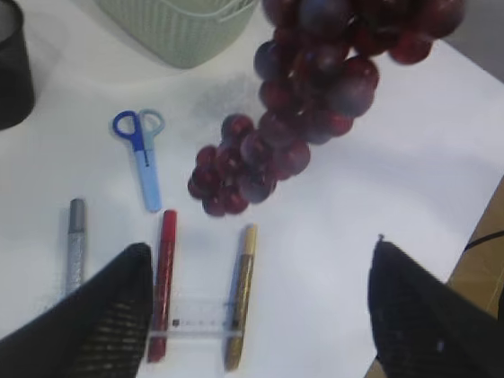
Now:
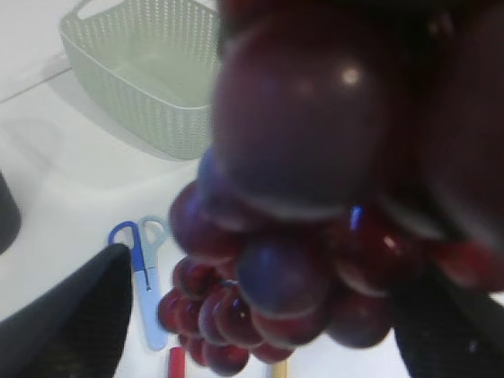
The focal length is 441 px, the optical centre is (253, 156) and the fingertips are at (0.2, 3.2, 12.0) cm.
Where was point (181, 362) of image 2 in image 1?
[173, 221]
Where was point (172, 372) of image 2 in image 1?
[165, 228]
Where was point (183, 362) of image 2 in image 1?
[175, 221]
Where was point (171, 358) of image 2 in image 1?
[164, 218]
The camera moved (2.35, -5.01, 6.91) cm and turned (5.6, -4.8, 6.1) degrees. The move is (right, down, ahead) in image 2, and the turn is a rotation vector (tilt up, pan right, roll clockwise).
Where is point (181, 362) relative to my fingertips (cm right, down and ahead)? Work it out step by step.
In image 1: (173, 221)
Lens distortion: small
Without the rotation = (173, 221) rotated by (-5.6, 4.8, -6.1) degrees = (219, 271)
Parallax in y = 271 - 362 = -91 px
Pixels from centre = 271 - 156 = 115 px
Depth = (focal length × move down - pixels from centre × move ahead) / parallax = (441 × (-5.01) - 115 × 6.91) / (-91) = (-2209.41 - 794.65) / (-91) = -3004.06 / (-91) = 33.0 cm
Right of the camera = (x - centre x) × depth / focal length = (181 - 253) × 33.0 / 441 = -5.4 cm
Down from the camera = (y - centre y) × depth / focal length = (362 - 156) × 33.0 / 441 = 15.4 cm
From the fingertips = (right, down, depth) - fingertips = (-5.4, 15.4, 33.0) - (0.2, 3.2, 12.0) = (-5.6, 12.2, 21.0) cm
Between the fingers? no
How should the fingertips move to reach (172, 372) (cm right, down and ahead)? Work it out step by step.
In image 1: (165, 228)
Lens distortion: small
Without the rotation = (165, 228) rotated by (-5.6, 4.8, -6.1) degrees = (212, 279)
Parallax in y = 279 - 372 = -93 px
Pixels from centre = 279 - 156 = 123 px
Depth = (focal length × move down - pixels from centre × move ahead) / parallax = (441 × (-5.01) - 123 × 6.91) / (-93) = (-2209.41 - 849.93) / (-93) = -3059.34 / (-93) = 32.9 cm
Right of the camera ≈ -5.9 cm
Down from the camera ≈ 16.0 cm
From the fingertips = (right, down, depth) - fingertips = (-5.9, 16.0, 32.9) - (0.2, 3.2, 12.0) = (-6.1, 12.8, 20.9) cm
Between the fingers? no
